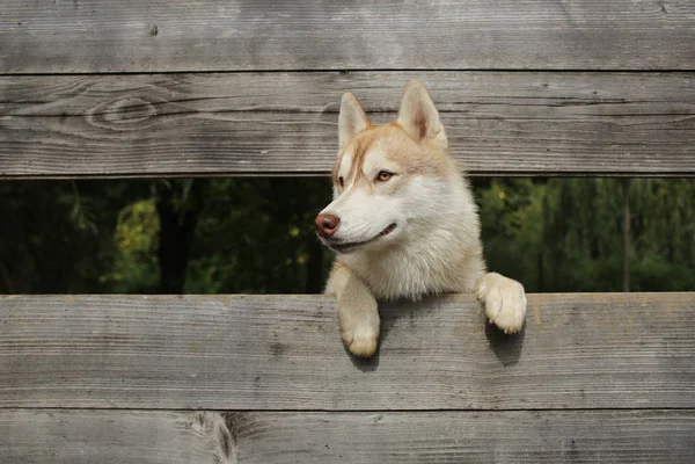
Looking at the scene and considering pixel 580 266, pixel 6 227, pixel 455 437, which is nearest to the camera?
pixel 455 437

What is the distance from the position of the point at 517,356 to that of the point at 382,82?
1.04 m

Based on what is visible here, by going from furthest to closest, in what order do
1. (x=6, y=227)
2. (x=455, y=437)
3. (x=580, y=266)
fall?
1. (x=580, y=266)
2. (x=6, y=227)
3. (x=455, y=437)

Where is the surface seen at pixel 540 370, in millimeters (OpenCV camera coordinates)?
(585, 420, 2014)

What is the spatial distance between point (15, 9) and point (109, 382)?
136 centimetres

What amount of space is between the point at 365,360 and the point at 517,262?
4.17m

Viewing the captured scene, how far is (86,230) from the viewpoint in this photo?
6.02 m

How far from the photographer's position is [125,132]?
7.60 ft

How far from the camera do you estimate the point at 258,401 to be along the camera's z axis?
2037mm

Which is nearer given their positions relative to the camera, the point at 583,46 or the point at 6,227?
the point at 583,46

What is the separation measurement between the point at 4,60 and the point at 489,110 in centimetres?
172

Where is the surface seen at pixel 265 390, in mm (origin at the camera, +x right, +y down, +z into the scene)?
(-251, 485, 2039)

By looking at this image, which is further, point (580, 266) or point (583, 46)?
point (580, 266)

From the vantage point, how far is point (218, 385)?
2.05m

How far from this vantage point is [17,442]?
2.07 metres

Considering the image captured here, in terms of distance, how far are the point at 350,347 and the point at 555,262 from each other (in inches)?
181

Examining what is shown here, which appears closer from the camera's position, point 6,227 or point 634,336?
point 634,336

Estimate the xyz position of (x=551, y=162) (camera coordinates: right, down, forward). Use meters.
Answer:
(0.70, -0.24, 2.27)

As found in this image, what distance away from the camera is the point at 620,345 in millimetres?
2029

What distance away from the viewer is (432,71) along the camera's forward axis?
2.33 m

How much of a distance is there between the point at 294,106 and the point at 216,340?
0.85 metres

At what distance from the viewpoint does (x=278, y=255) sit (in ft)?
17.7

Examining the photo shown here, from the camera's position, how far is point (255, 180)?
4.82 metres
